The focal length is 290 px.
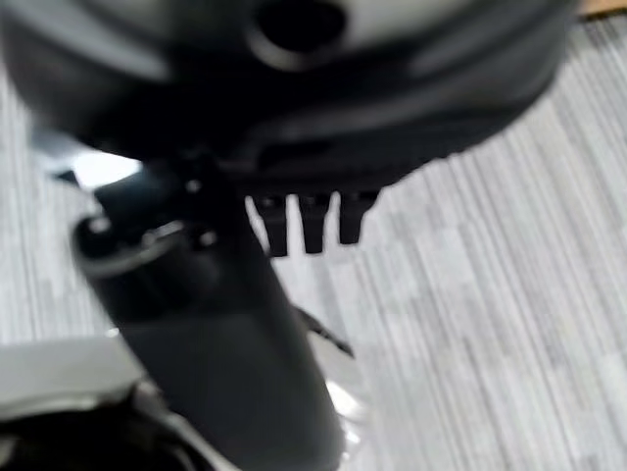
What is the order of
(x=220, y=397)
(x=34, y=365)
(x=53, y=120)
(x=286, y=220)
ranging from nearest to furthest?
(x=53, y=120) → (x=220, y=397) → (x=34, y=365) → (x=286, y=220)

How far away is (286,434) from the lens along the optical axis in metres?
0.091

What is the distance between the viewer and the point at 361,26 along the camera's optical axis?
0.047m

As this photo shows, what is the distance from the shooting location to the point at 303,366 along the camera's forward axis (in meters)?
0.089

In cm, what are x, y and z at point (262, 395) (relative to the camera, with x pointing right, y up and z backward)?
(-1.4, -4.2, -8.3)

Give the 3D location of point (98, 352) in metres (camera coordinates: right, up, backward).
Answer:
(-0.083, -0.042, -0.115)

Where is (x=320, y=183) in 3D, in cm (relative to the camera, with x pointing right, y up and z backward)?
(0.2, 1.4, -6.6)

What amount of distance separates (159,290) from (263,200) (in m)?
0.071

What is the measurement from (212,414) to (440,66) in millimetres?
98

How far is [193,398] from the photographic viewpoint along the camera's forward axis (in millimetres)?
79

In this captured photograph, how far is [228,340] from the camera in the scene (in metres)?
0.073

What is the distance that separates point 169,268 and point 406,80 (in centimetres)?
5.7

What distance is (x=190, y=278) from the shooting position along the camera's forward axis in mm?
64

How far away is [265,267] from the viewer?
8.0 cm

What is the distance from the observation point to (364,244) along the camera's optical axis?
2.245 ft

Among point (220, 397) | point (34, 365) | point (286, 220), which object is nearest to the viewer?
point (220, 397)

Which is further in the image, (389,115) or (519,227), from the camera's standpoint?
(519,227)

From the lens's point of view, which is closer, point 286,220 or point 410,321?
point 286,220

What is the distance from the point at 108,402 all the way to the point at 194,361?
50 millimetres

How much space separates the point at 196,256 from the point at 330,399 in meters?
0.076

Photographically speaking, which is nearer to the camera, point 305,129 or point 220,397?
point 305,129

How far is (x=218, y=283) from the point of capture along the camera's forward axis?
2.63 inches

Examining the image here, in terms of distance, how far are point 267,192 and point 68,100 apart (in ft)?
0.125
